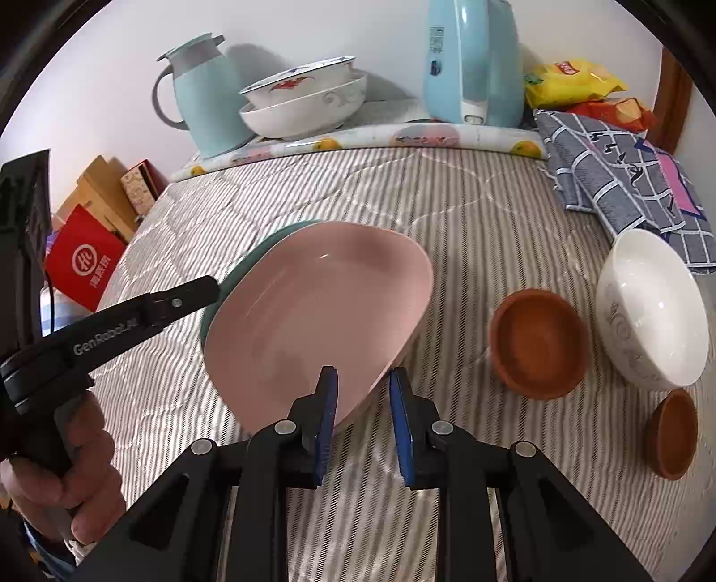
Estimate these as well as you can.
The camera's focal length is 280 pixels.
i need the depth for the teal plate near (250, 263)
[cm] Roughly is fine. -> 20cm
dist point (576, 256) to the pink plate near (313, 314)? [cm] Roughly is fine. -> 23cm
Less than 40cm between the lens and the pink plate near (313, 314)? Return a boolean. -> True
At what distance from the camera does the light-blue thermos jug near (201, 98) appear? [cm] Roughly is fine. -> 29cm
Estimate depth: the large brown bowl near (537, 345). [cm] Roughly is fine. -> 16cm
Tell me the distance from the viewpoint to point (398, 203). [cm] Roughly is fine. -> 25cm
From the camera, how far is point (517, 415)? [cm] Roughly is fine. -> 15cm
